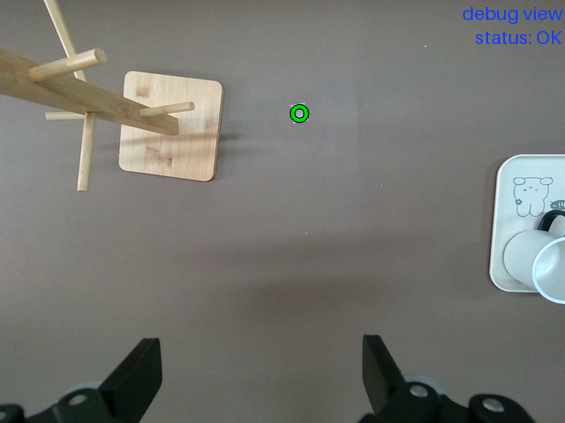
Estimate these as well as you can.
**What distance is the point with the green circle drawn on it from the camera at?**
546mm

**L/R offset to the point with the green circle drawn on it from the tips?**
Right by 33mm

